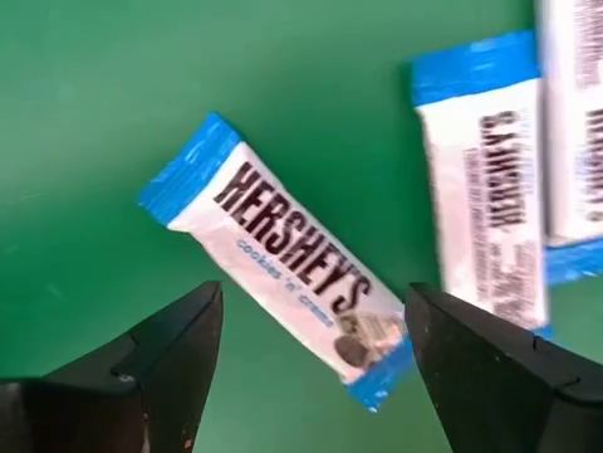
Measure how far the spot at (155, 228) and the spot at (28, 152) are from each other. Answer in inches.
1.7 in

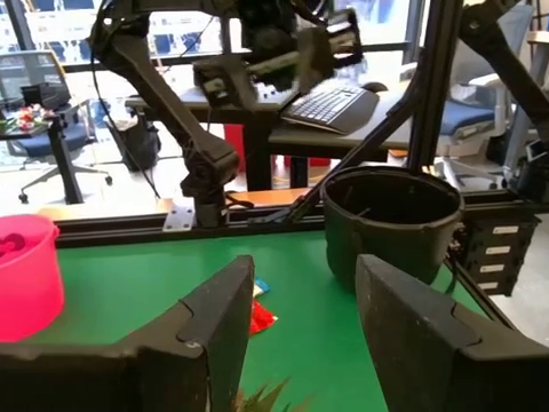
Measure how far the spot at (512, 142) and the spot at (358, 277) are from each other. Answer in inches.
117.5 in

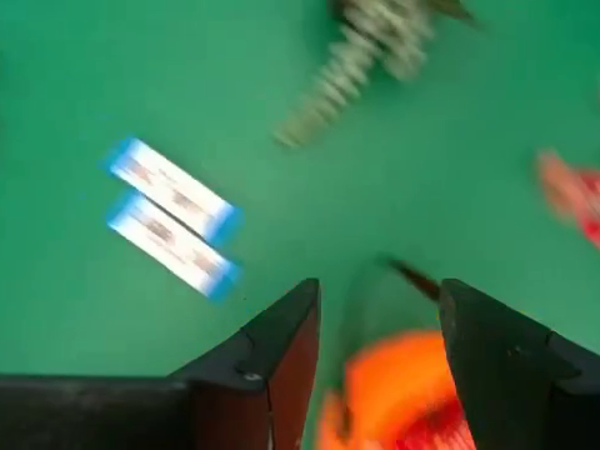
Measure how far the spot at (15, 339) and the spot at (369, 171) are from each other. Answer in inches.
11.0 in

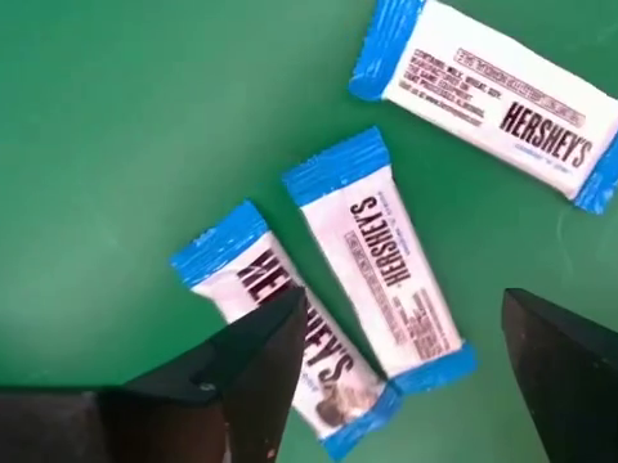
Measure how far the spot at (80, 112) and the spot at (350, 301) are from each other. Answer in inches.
4.0 in

